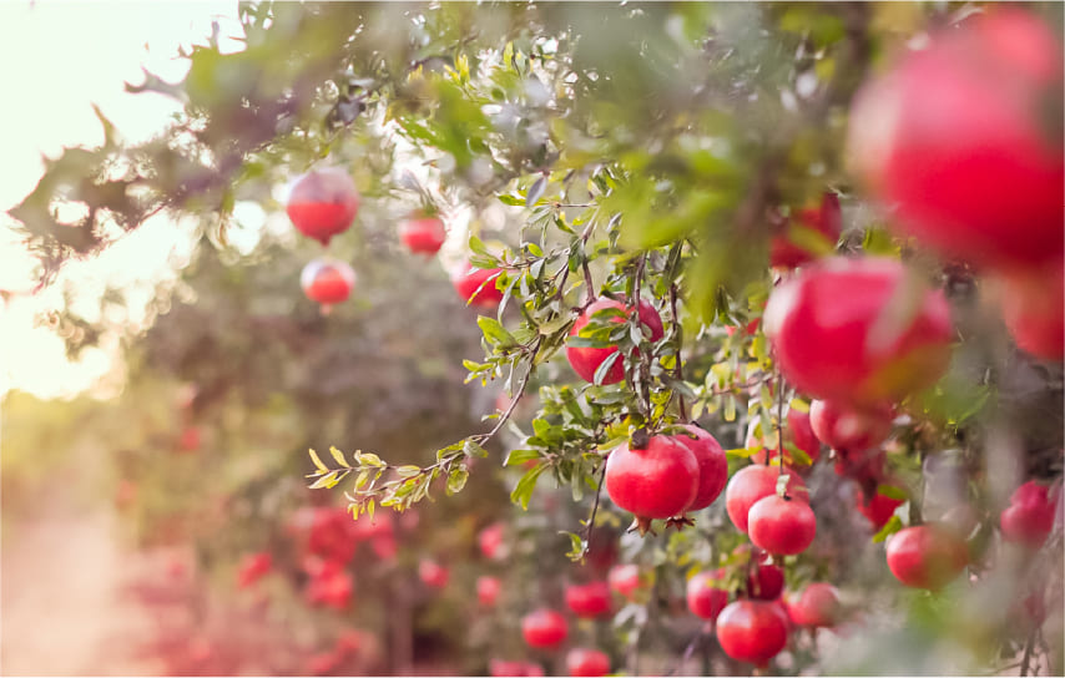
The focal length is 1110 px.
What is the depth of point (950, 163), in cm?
50.4
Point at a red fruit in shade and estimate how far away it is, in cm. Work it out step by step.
Location: (857, 332)
Edges: (765, 317), (949, 344)
Size in pixels = sqrt((949 - 765)^2 + (344 - 317)^2) = 186 px
True size: about 9.5 cm
Depth = focal length * true size / size in pixels = 1110 * 9.5 / 186 = 56.7 cm
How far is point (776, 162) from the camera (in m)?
0.56
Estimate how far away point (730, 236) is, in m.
0.57
